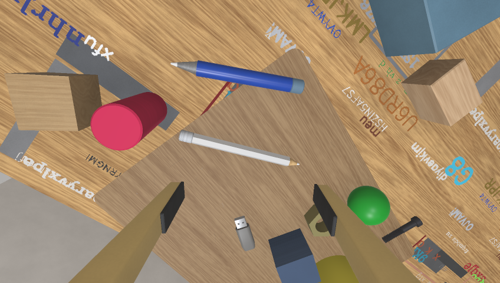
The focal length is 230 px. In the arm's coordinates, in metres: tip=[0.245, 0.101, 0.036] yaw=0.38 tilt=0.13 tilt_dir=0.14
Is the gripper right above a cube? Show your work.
Cube: at (293, 258)
Going straight down, the gripper lands at: (236, 136)
Gap right in the image ≈ 0.059 m
Gap up in the image ≈ -0.126 m
Image right, in the arm's axes = (cos(yaw), sin(yaw)) = (cos(0.38), sin(0.38)) = (0.929, 0.371)
Image up, in the arm's axes = (-sin(yaw), cos(yaw)) = (-0.371, 0.929)
Move = gap right × image right + gap up × image up = 0.059 × (0.929, 0.371) + (-0.126) × (-0.371, 0.929) = (0.102, -0.095) m
New position = tip + move = (0.245, 0.101) + (0.102, -0.095) = (0.347, 0.006) m
Distance to move = √(0.102² + (-0.095)²) = 0.139 m
Lined up (within 0.02 m)? 0.139 ≥ 0.02, so no
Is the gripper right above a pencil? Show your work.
Pencil: at (235, 148)
Going straight down, the gripper lands at: (236, 136)
Gap right in the image ≈ -0.001 m
Gap up in the image ≈ -0.010 m
Image right, in the arm's axes = (cos(yaw), sin(yaw)) = (cos(0.38), sin(0.38)) = (0.929, 0.371)
Image up, in the arm's axes = (-sin(yaw), cos(yaw)) = (-0.371, 0.929)
Move = gap right × image right + gap up × image up = -0.001 × (0.929, 0.371) + (-0.010) × (-0.371, 0.929) = (0.003, -0.010) m
New position = tip + move = (0.245, 0.101) + (0.003, -0.010) = (0.248, 0.091) m
Distance to move = √(0.003² + (-0.010)²) = 0.010 m
Lined up (within 0.02 m)? 0.010 < 0.02, so yes
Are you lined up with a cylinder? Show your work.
Cylinder: at (128, 120)
Going straight down, the gripper lands at: (236, 136)
Gap right in the image ≈ -0.073 m
Gap up in the image ≈ 0.033 m
Image right, in the arm's axes = (cos(yaw), sin(yaw)) = (cos(0.38), sin(0.38)) = (0.929, 0.371)
Image up, in the arm's axes = (-sin(yaw), cos(yaw)) = (-0.371, 0.929)
Move = gap right × image right + gap up × image up = -0.073 × (0.929, 0.371) + 0.033 × (-0.371, 0.929) = (-0.080, 0.004) m
New position = tip + move = (0.245, 0.101) + (-0.080, 0.004) = (0.165, 0.105) m
Distance to move = √((-0.080)² + 0.004²) = 0.080 m
Lined up (within 0.02 m)? 0.080 ≥ 0.02, so no
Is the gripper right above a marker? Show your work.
Marker: at (242, 76)
Going straight down, the gripper lands at: (236, 136)
Gap right in the image ≈ 0.005 m
Gap up in the image ≈ 0.059 m
Image right, in the arm's axes = (cos(yaw), sin(yaw)) = (cos(0.38), sin(0.38)) = (0.929, 0.371)
Image up, in the arm's axes = (-sin(yaw), cos(yaw)) = (-0.371, 0.929)
Move = gap right × image right + gap up × image up = 0.005 × (0.929, 0.371) + 0.059 × (-0.371, 0.929) = (-0.017, 0.057) m
New position = tip + move = (0.245, 0.101) + (-0.017, 0.057) = (0.228, 0.158) m
Distance to move = √((-0.017)² + 0.057²) = 0.059 m
Lined up (within 0.02 m)? 0.059 ≥ 0.02, so no
